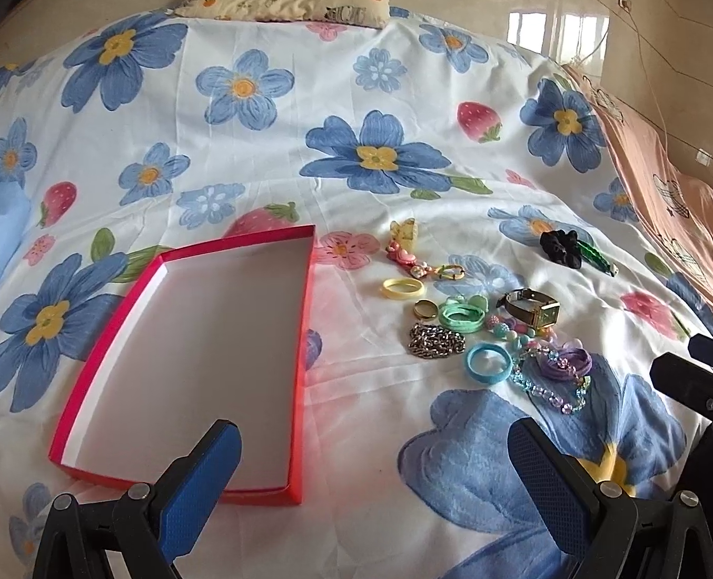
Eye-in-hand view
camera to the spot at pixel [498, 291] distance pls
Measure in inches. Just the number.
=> 12.4
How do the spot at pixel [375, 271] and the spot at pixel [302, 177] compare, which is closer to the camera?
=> spot at pixel [375, 271]
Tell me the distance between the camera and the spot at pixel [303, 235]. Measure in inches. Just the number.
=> 14.5
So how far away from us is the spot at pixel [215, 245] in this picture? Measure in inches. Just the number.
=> 14.4
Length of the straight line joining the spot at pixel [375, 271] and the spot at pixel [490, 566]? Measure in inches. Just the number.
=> 11.2
